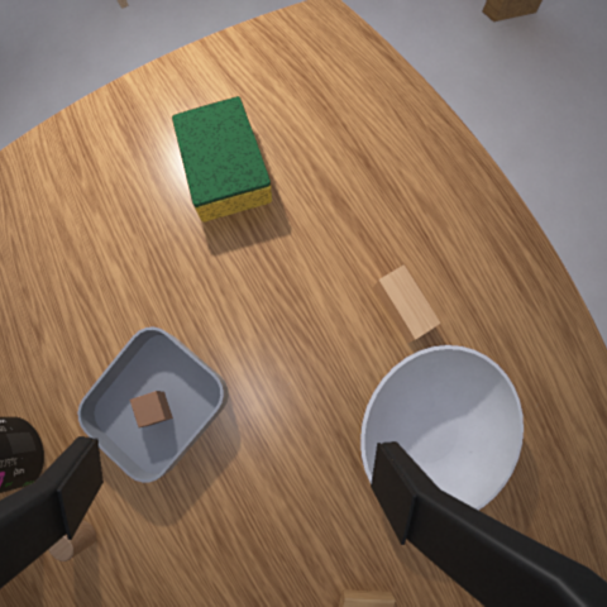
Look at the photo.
How far do the fingertips need to slide left or right to match up with the block at pixel <406, 304>? Answer in mm. Answer in JSON. Positive means right. -> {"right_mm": 144}
Work out how far left or right the cube at pixel <151, 409> is from the claw. Answer in mm. Answer in JSON. Count right as positive. -> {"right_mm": -75}
How far up or down in the gripper frame must the TCP shift to be aligned with the sponge at pixel <221, 159>? Answer in mm. Answer in JSON. Use signs: + is down. -> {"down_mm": -152}
